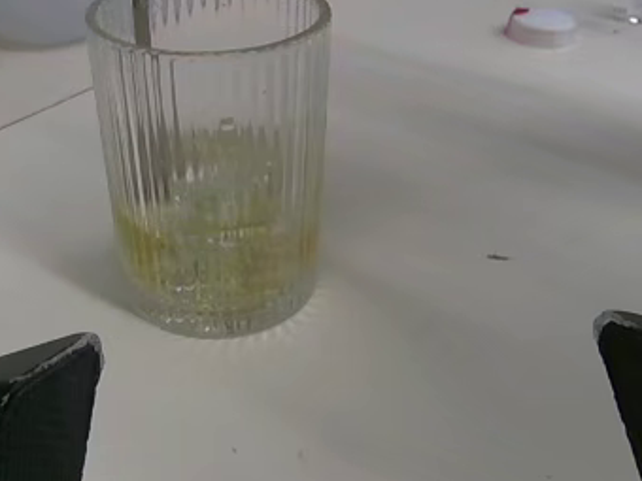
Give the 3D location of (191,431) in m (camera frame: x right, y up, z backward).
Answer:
(-0.037, -0.054, -0.207)

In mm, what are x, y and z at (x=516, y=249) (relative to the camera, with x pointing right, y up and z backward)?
(72, -4, -282)

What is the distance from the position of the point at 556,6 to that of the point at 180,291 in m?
0.382

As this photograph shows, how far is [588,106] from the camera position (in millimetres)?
385

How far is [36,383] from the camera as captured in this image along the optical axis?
2.98 inches

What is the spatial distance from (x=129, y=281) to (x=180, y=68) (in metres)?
0.083

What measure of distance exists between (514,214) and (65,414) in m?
0.244

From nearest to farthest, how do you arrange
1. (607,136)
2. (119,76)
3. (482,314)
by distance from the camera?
(119,76), (482,314), (607,136)

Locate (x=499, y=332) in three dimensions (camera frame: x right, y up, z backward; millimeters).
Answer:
(58, -30, -245)

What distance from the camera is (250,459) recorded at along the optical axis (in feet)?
0.655

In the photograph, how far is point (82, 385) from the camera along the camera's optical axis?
0.295 feet

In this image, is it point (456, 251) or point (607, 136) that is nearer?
point (456, 251)

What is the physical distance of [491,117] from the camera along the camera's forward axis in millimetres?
370

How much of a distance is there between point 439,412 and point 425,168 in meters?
0.139

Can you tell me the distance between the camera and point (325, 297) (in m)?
0.258

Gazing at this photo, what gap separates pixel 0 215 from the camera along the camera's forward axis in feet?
0.958

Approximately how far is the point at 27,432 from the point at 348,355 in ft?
0.551

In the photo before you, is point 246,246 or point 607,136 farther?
point 607,136

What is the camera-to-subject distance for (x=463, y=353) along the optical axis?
0.237 m

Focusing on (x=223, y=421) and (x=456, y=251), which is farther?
(x=456, y=251)

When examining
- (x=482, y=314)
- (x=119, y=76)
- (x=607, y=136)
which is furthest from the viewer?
(x=607, y=136)

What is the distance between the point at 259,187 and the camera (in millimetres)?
204

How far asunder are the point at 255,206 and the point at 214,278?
0.025 m
